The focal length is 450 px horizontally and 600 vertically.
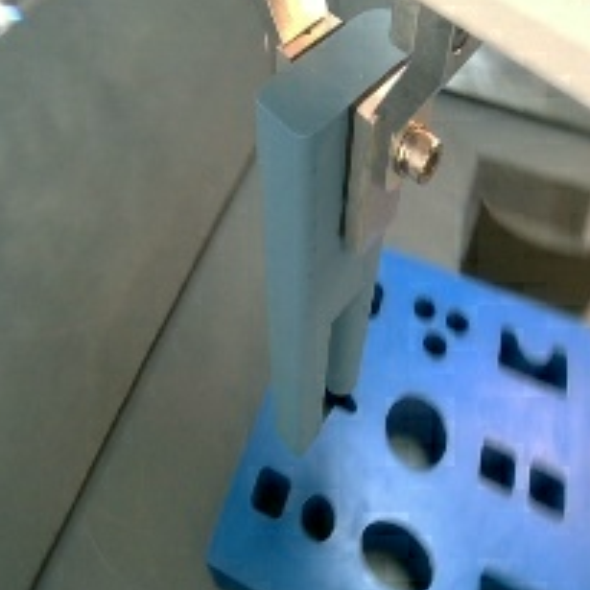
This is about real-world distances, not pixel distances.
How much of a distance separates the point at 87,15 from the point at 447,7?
396mm

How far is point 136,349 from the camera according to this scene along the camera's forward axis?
0.389m

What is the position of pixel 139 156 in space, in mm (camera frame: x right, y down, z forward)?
(-141, -94, 411)

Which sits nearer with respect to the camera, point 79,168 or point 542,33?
point 542,33

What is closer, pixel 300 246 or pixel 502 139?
pixel 300 246

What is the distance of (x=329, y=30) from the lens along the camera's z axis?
0.131 metres

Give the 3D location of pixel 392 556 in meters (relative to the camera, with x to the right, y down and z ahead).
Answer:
(0.068, 0.136, 0.310)

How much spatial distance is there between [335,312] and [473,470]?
0.184 m

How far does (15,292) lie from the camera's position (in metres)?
0.323

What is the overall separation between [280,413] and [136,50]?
0.328m

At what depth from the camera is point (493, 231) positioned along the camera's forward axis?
1.297 feet

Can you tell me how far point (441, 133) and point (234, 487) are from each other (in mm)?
412

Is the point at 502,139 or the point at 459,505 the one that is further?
the point at 502,139

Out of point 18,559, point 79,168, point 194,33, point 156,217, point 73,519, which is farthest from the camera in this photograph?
point 194,33

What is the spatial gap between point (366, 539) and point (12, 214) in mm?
302

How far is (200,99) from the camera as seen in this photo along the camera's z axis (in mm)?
472

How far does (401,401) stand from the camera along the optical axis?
1.079 feet

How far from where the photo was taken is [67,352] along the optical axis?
34.5 cm

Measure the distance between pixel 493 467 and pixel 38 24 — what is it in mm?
429

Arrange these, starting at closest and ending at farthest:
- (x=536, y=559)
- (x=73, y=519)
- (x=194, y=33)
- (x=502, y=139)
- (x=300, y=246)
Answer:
(x=300, y=246), (x=536, y=559), (x=73, y=519), (x=194, y=33), (x=502, y=139)

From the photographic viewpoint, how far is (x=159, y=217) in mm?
420

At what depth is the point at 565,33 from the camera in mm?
66

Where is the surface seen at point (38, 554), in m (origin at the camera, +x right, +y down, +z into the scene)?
(-0.177, 0.134, 0.316)
